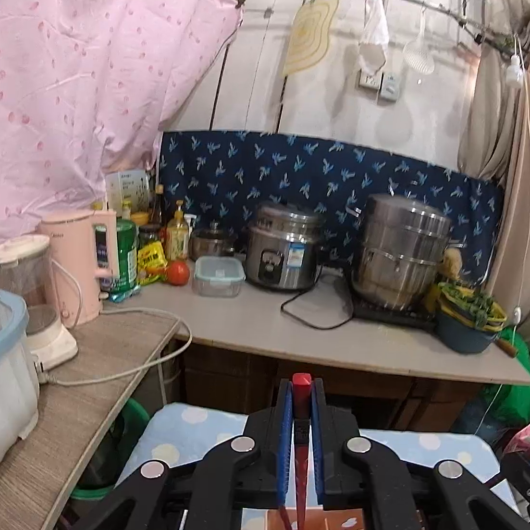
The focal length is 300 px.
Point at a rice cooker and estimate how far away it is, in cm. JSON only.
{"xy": [284, 253], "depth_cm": 87.0}
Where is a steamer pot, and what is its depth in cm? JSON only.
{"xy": [401, 253], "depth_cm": 78.0}
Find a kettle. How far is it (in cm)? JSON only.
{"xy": [80, 267], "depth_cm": 49.5}
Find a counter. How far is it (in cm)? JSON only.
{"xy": [349, 335], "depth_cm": 78.1}
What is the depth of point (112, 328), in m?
0.555
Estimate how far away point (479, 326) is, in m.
0.710
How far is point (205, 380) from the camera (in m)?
0.851
